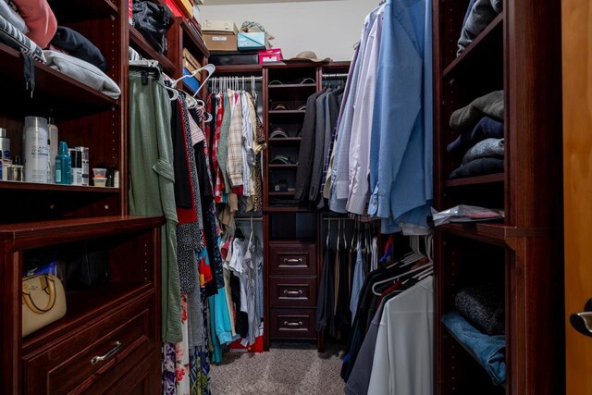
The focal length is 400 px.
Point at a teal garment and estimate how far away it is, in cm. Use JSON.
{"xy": [156, 182], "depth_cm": 180.6}
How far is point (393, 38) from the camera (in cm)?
161.3
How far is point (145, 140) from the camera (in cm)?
181.0
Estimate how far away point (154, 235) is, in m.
1.710
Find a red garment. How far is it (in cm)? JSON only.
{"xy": [215, 152], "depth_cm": 292.7}
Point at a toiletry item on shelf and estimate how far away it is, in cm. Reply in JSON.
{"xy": [35, 149], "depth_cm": 144.0}
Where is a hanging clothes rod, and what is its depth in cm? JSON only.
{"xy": [238, 79], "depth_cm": 331.5}
